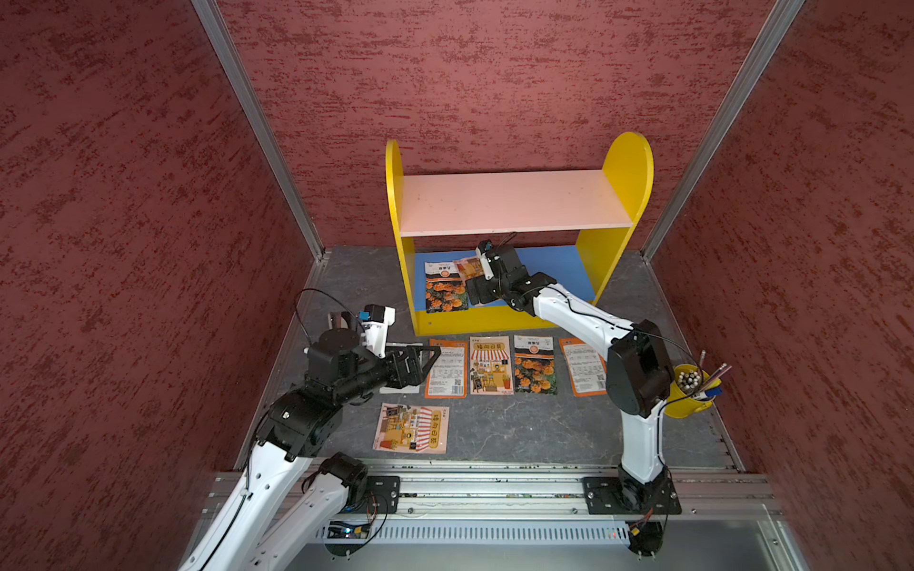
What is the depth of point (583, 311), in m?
0.589
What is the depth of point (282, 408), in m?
0.470
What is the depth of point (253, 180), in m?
0.904
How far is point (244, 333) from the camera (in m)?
0.859
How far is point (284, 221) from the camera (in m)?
1.052
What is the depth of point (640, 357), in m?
0.574
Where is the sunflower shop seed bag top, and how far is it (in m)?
(491, 358), 0.966 m
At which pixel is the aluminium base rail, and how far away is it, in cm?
(372, 496), 74.6 cm
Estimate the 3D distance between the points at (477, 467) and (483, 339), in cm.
32.9
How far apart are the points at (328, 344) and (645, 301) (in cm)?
98.3
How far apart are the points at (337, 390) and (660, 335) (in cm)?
49.2
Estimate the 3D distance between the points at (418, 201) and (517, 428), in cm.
59.4
